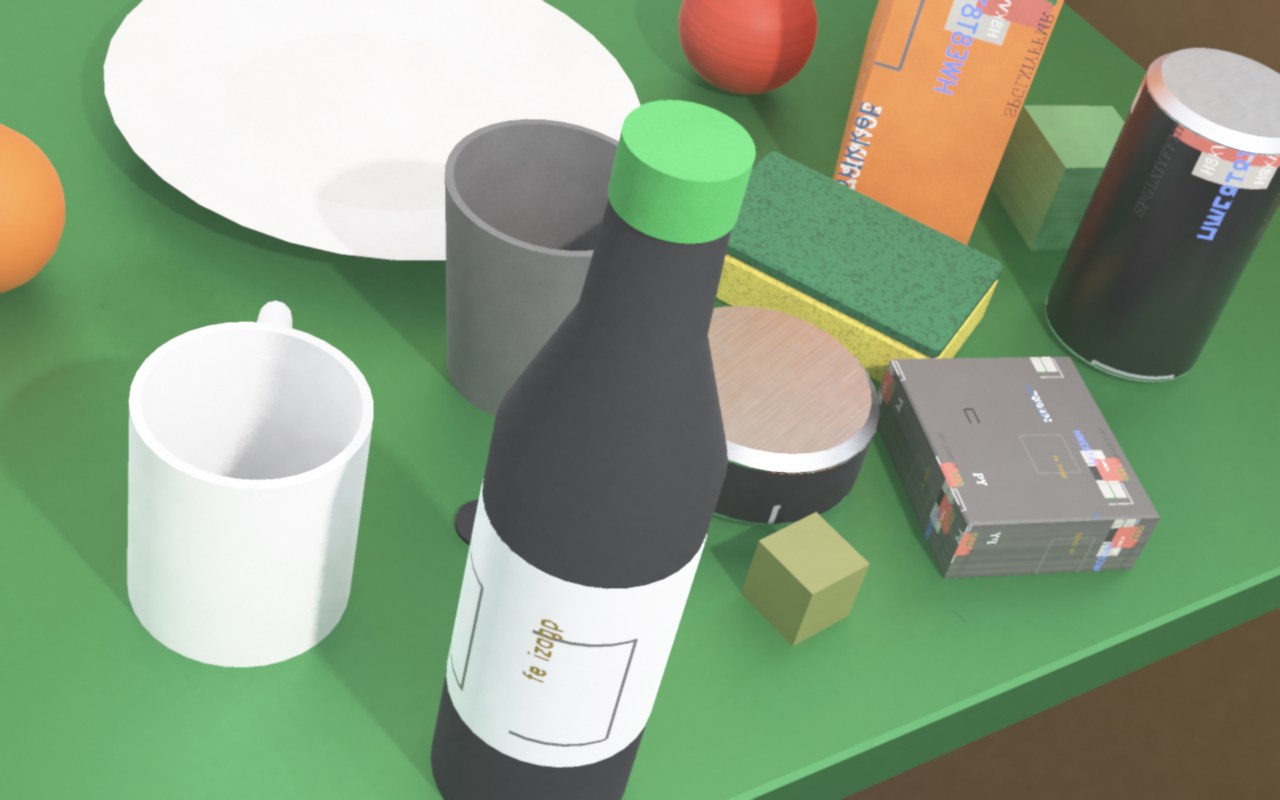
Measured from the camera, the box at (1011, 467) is 66.0 cm away.
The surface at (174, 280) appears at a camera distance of 69.0 cm.
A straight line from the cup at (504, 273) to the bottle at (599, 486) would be 18.5 cm long.
